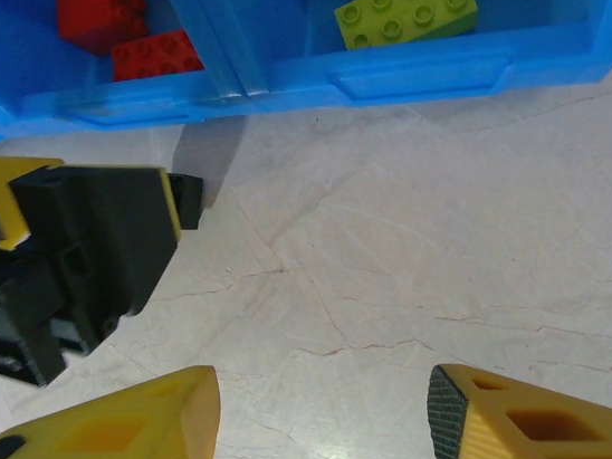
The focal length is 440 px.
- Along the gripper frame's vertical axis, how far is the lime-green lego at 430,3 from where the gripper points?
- up 7.5 cm
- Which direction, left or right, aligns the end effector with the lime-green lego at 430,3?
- right
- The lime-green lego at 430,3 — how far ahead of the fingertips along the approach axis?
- 16.9 cm
